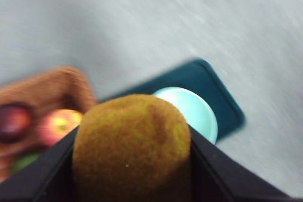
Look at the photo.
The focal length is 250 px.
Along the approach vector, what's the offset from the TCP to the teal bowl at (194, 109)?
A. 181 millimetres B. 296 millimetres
B
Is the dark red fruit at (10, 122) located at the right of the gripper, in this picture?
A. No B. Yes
A
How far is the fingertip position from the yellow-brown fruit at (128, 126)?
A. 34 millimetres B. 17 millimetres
A
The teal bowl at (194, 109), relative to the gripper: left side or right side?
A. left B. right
B
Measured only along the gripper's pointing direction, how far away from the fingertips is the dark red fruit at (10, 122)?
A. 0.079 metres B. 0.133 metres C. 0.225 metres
C
